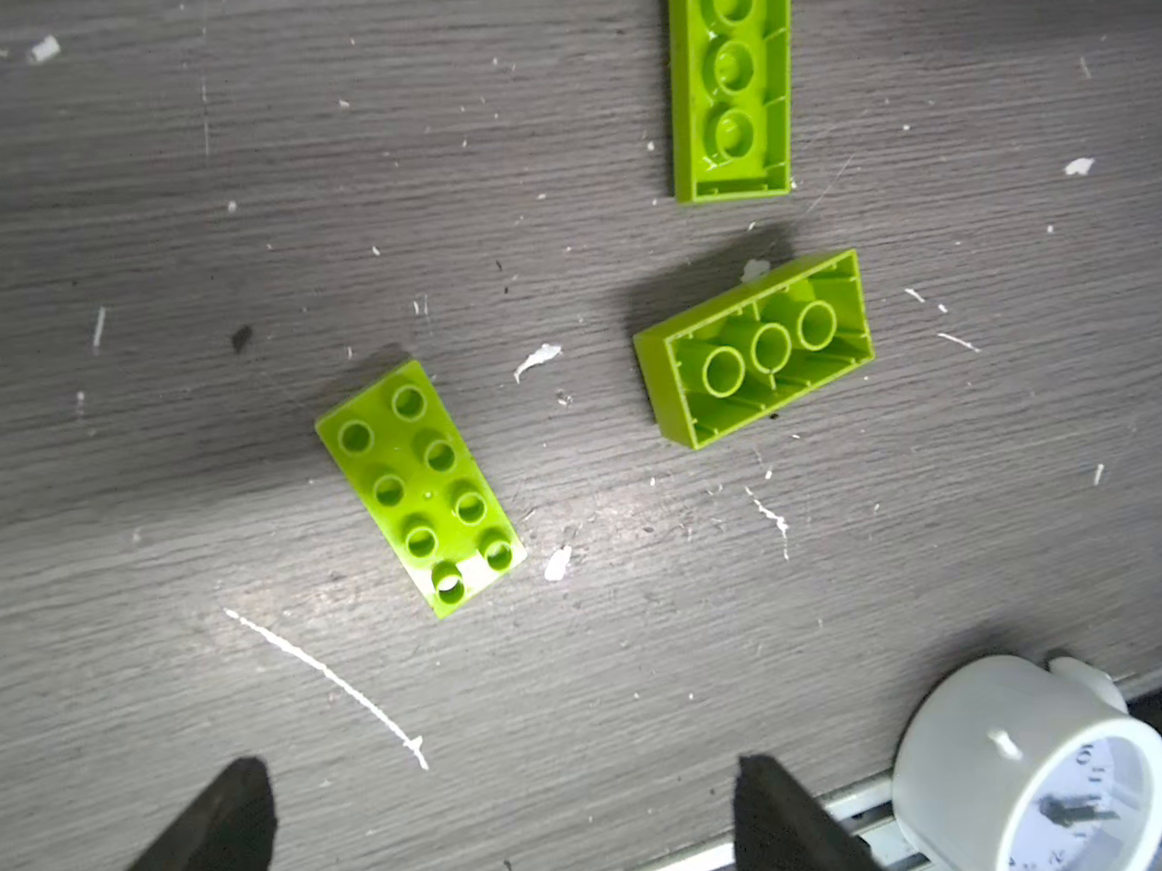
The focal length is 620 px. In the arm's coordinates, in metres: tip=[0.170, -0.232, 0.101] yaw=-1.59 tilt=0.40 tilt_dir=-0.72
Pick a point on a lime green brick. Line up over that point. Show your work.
Lime green brick: pixel (777, 339)
Spot straight below the gripper: (409, 588)
Error right in the image ≈ 0.105 m
Error up in the image ≈ 0.064 m
Image right, in the arm's axes = (cos(yaw), sin(yaw)) = (cos(-1.59), sin(-1.59)) = (-0.019, -1.000)
Image up, in the arm's axes = (-sin(yaw), cos(yaw)) = (1.000, -0.019)
Move = error right · image right + error up · image up = 0.105 · (-0.019, -1.000) + 0.064 · (1.000, -0.019) = (0.062, -0.106) m
New position = tip + move = (0.170, -0.232) + (0.062, -0.106) = (0.232, -0.338) m
Distance to move = √(0.062² + (-0.106)²) = 0.123 m
Lined up before moving (within 0.02 m)? 0.123 ≥ 0.02, so no
